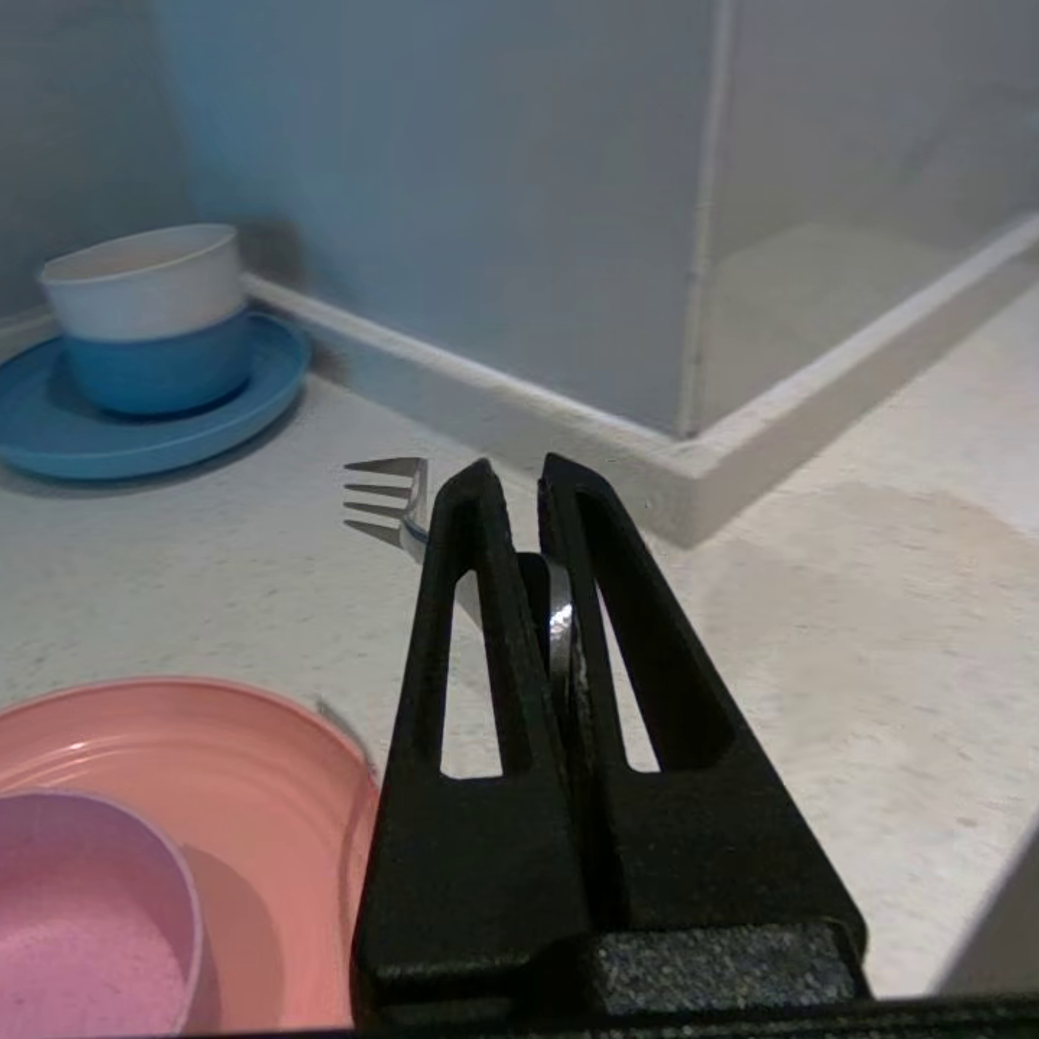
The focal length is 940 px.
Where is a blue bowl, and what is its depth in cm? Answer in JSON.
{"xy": [155, 377], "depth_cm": 55.9}
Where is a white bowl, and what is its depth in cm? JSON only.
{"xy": [149, 286], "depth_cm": 52.9}
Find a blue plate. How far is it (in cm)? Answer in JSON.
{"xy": [168, 437], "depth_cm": 56.3}
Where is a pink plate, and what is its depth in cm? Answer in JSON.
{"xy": [201, 752], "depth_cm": 35.6}
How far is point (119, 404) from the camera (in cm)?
57.3
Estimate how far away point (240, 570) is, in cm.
46.1
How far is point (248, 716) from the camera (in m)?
0.358
